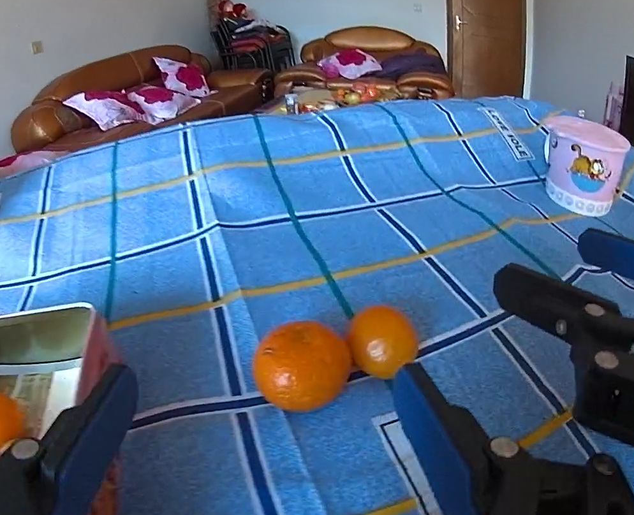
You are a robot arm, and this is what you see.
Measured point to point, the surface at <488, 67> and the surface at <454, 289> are 430.7 centimetres apart.
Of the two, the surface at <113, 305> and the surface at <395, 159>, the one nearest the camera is the surface at <113, 305>.
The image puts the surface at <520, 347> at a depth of 20.8 centimetres.
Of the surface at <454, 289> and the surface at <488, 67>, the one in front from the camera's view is the surface at <454, 289>.
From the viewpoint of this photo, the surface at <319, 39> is 348.2 centimetres away.
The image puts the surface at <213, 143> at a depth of 37.6 centimetres.
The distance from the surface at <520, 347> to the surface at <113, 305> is 26.9 centimetres.
